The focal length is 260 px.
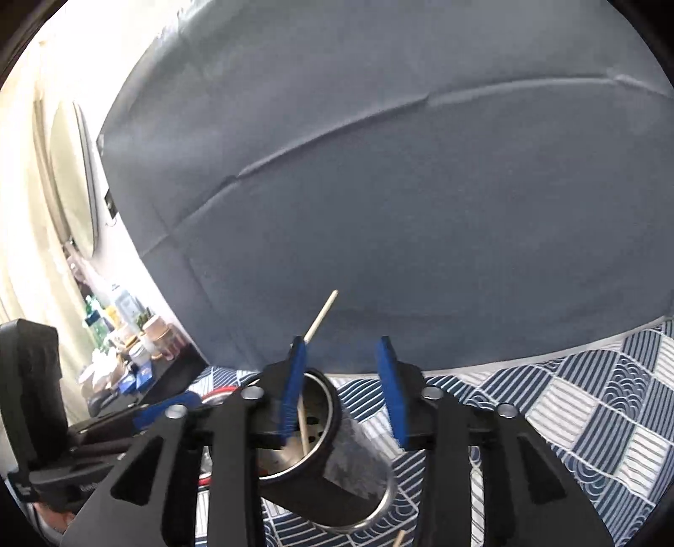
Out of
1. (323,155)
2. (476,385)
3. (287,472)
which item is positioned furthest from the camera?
(476,385)

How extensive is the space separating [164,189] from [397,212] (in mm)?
337

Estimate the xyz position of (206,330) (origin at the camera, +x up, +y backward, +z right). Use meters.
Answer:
(-0.102, -0.475, -0.265)

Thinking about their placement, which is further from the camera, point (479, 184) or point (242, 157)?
point (242, 157)

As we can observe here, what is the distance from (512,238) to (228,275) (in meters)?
0.355

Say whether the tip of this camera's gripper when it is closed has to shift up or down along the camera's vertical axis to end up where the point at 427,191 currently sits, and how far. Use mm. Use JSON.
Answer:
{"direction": "up", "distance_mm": 114}

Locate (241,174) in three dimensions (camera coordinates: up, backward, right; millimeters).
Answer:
(117, -257, -105)

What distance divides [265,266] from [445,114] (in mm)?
261

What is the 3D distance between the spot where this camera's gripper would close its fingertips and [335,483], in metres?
0.096

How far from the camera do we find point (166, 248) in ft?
1.263

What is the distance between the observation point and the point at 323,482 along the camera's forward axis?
4.91 inches

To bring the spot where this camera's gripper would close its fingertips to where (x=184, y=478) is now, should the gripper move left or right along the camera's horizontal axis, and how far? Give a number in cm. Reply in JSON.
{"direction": "left", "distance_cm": 4.3}

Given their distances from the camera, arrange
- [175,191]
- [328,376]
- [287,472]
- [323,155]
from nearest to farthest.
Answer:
[287,472], [323,155], [175,191], [328,376]

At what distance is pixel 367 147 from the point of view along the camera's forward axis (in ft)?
0.665

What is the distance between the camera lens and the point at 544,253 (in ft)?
0.622

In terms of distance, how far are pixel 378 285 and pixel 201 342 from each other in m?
0.446

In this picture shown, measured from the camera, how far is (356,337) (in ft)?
1.082

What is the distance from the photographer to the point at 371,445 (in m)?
0.193

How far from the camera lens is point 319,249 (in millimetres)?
276

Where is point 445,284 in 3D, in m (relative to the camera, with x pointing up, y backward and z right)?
(-0.004, -0.247, 0.111)

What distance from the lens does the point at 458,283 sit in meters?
0.241

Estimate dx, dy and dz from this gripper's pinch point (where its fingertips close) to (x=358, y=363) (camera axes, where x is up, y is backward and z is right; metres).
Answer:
(-0.083, -0.231, 0.031)

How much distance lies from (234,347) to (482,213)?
0.461 meters

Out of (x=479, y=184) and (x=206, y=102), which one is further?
(x=206, y=102)

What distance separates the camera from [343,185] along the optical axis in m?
0.229

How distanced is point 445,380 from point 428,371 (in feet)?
0.096

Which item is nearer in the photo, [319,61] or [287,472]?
[287,472]
